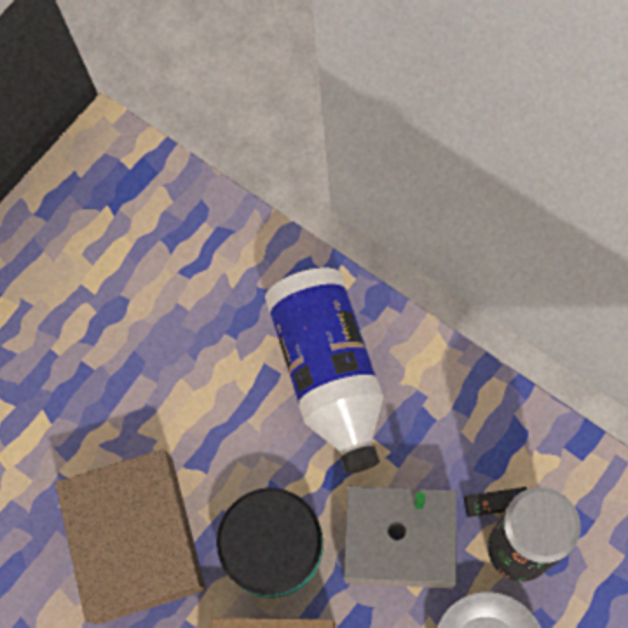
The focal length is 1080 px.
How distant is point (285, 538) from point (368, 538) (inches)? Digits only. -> 2.6
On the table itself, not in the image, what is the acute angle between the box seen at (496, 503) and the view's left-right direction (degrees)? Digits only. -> 8
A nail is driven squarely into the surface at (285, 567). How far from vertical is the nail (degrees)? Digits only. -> 0
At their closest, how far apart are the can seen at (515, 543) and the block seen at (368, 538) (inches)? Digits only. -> 1.1
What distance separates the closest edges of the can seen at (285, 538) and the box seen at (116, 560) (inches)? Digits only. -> 0.8
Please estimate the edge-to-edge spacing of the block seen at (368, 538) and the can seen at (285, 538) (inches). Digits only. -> 0.7
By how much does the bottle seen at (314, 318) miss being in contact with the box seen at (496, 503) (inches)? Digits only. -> 3.0
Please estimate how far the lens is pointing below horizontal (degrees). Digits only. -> 70
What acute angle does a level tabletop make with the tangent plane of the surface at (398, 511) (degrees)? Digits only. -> 1
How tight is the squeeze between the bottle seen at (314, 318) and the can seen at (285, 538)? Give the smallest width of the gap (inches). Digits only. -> 1.5
